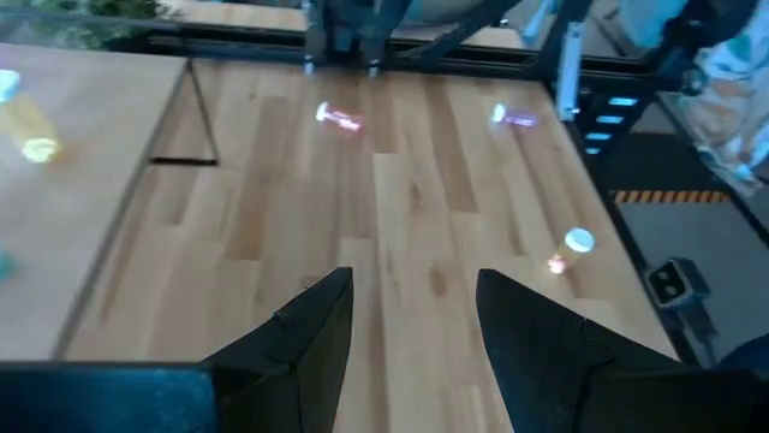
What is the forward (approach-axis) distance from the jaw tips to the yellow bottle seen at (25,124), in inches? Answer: 6.8 in
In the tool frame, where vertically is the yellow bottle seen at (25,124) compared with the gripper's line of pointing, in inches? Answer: up by 1.0 in
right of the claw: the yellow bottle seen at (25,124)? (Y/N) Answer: N
